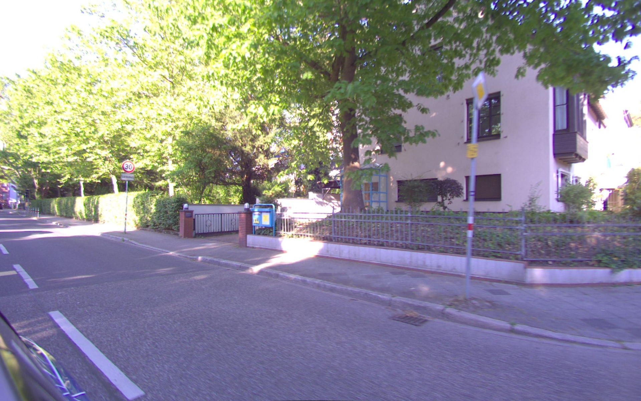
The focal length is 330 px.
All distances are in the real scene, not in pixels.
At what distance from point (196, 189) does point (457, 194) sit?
13811 millimetres

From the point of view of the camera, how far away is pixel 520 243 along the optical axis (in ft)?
21.8

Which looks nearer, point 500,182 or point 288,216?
point 288,216

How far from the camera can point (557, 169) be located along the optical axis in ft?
41.1

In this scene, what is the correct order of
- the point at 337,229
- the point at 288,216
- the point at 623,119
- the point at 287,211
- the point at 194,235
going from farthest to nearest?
the point at 623,119 > the point at 194,235 > the point at 288,216 > the point at 287,211 > the point at 337,229

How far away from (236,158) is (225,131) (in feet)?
5.79

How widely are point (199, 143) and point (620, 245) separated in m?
15.2

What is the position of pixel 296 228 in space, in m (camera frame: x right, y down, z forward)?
(-0.59, 0.90, 10.55)

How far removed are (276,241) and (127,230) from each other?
38.5 ft

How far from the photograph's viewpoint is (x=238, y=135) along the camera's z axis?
698 inches

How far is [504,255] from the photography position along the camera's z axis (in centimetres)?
613

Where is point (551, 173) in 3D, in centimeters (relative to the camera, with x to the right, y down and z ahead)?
(853, -92, 1203)

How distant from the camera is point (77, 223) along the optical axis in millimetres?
23558

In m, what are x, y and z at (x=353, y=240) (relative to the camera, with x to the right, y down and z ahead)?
(0.98, 1.04, 8.62)

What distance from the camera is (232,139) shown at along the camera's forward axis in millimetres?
17965

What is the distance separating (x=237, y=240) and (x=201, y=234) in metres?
2.66

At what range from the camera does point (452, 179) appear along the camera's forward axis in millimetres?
12197

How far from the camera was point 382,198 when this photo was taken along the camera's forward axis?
1714cm

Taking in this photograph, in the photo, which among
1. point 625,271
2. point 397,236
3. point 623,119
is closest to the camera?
point 625,271

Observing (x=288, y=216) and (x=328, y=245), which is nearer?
(x=328, y=245)

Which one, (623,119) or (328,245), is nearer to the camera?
(328,245)

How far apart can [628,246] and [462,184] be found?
6240mm

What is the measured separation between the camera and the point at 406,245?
7.57 meters
